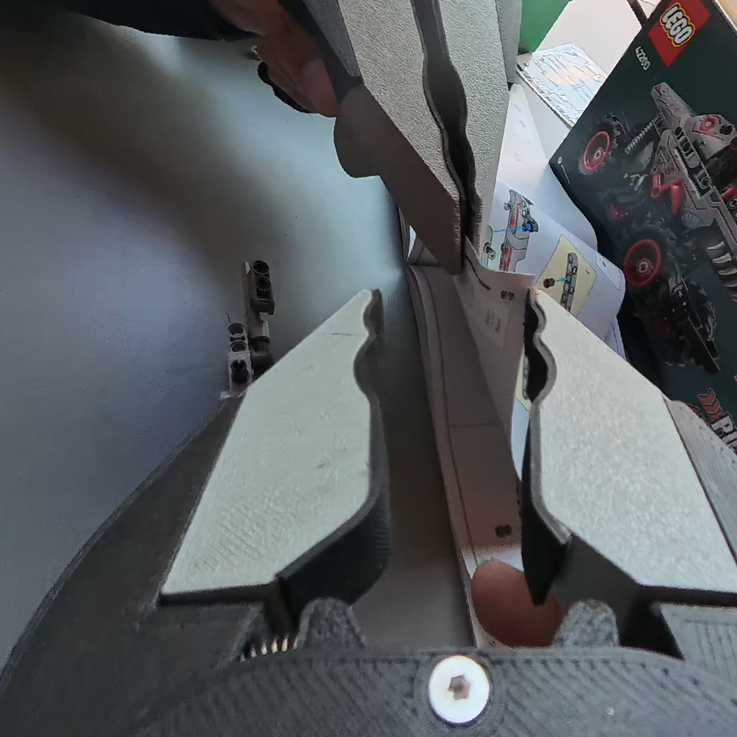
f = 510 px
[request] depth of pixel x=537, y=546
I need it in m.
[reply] Maybe 0.073 meters.
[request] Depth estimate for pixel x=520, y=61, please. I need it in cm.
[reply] It's 40.2 centimeters away.
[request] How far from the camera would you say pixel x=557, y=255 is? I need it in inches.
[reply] I'd estimate 9.3 inches.
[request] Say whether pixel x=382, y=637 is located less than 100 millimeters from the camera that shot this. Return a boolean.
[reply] False
